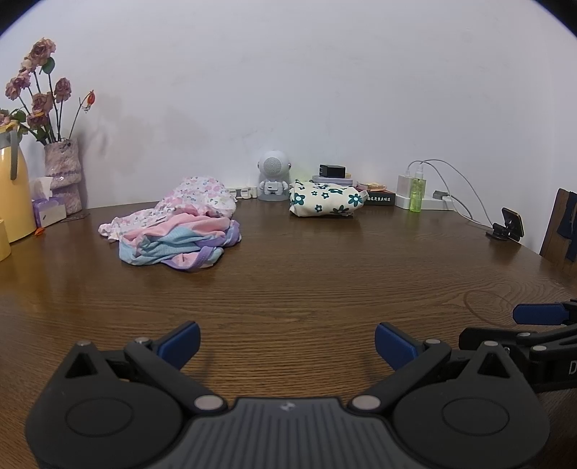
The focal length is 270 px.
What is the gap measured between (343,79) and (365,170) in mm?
287

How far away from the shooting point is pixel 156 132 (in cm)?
65.8

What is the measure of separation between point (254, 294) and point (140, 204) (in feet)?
2.09

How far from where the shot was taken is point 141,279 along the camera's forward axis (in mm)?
282

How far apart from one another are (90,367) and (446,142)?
0.98 m

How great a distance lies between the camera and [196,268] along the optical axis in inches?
11.96

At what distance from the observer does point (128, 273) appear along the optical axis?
296mm

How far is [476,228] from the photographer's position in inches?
21.91

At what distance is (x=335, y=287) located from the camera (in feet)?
0.93

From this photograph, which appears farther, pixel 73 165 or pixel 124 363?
pixel 73 165

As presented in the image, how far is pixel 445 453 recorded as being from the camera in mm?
38

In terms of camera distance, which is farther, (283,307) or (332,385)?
(283,307)

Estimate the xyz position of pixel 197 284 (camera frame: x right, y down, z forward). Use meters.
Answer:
(-0.099, 0.024, 0.279)

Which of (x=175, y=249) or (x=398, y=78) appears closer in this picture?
(x=175, y=249)

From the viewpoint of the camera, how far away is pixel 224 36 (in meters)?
0.56

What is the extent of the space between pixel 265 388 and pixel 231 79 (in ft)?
2.51

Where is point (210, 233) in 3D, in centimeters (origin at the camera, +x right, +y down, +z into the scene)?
(-10.6, -3.9, 35.1)

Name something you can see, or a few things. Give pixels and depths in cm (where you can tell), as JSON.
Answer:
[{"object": "floral pink garment", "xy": [194, 198]}, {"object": "wooden worktop", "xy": [306, 288], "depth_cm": 27.8}, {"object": "small white robot-shaped speaker", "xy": [272, 180], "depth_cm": 69.9}, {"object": "phone stand", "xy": [506, 226], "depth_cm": 49.9}, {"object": "green spray bottle", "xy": [415, 193], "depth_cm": 64.5}]
